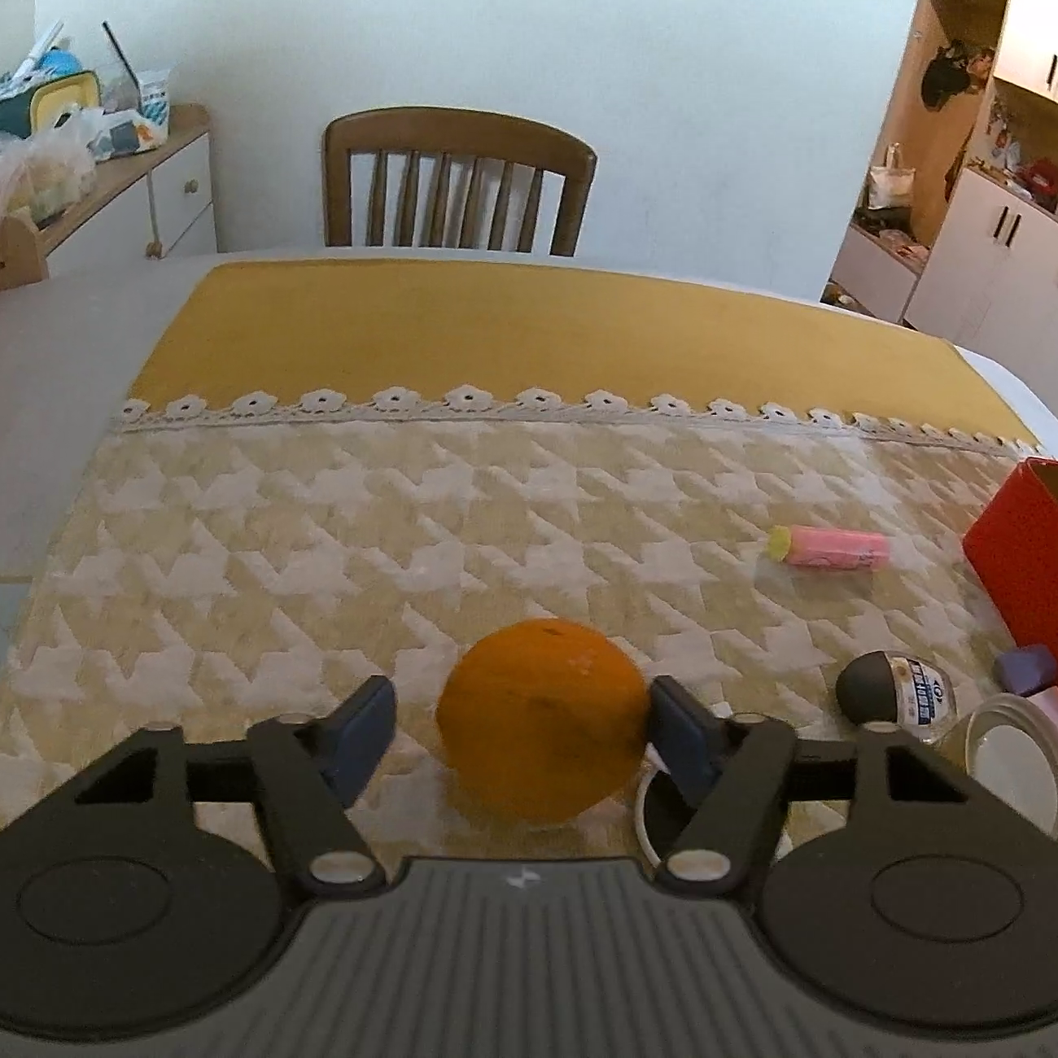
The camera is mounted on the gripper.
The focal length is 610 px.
The round orange fruit has a width of 5.0 centimeters.
Of the round orange fruit and the pink roll at column 801, row 545, the more remote from the camera is the pink roll.
Straight-line distance, the round orange fruit at column 543, row 714 to the pink roll at column 801, row 545: 15.9 centimeters.
